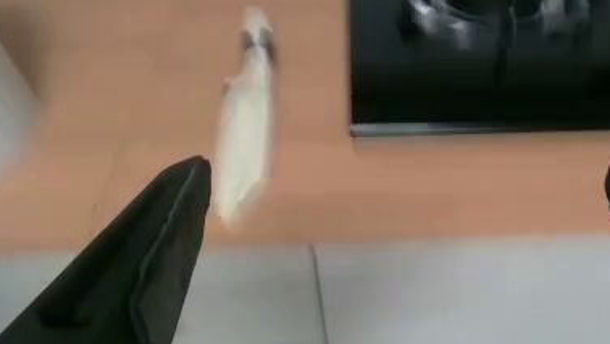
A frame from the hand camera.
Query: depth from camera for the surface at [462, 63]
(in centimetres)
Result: I'd say 51 cm.
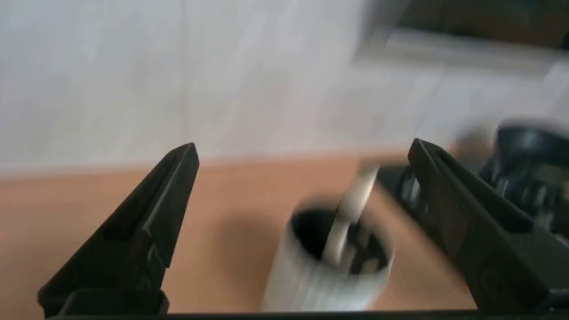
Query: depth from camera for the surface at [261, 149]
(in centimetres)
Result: I'd say 83 cm.
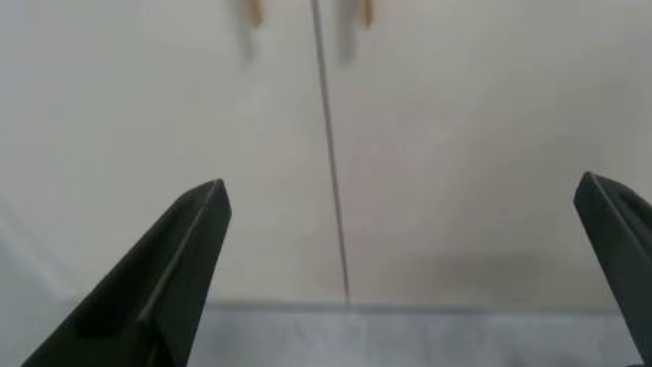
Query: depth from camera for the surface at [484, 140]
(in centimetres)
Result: I'd say 45 cm.
